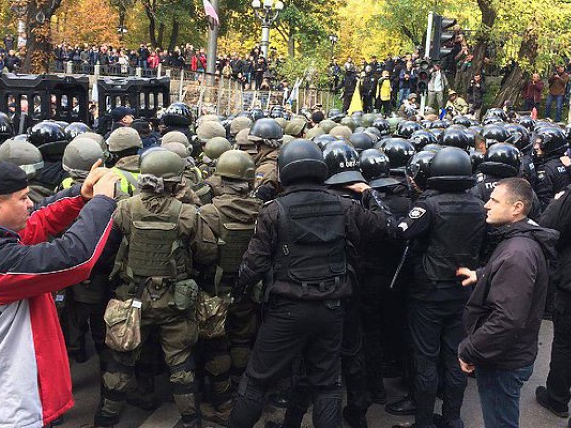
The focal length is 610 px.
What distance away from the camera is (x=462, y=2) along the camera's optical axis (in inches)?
1047

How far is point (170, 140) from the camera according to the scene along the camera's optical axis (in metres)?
6.65

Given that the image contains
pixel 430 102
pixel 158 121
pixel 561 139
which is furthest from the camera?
pixel 430 102

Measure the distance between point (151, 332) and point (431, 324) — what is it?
2191 mm

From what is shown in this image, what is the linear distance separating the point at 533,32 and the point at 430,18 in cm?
1240

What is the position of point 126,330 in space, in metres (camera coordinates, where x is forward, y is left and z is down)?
(4.39, 1.14, 0.84)

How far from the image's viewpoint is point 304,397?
15.0 ft

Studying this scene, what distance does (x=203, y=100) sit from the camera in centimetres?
2034

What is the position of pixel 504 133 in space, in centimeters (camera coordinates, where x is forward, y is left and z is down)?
(833, -300, -110)

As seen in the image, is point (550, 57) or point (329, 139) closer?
point (329, 139)

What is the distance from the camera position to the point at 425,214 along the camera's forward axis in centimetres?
467

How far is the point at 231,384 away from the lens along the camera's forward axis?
17.3 ft

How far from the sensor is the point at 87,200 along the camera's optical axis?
131 inches

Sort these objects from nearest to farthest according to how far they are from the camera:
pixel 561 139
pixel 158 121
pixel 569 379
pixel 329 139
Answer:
1. pixel 569 379
2. pixel 329 139
3. pixel 561 139
4. pixel 158 121

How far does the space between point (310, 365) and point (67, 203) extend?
6.41ft

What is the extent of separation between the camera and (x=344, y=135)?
316 inches

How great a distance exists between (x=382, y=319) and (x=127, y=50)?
32624mm

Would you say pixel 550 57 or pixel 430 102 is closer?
pixel 430 102

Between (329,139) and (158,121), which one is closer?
(329,139)

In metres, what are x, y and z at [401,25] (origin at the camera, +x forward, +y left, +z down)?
(32.31, -6.14, -10.01)

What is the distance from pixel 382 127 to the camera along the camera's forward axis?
10.6 meters

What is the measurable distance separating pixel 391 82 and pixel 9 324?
2214 centimetres

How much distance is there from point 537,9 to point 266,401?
68.8 ft
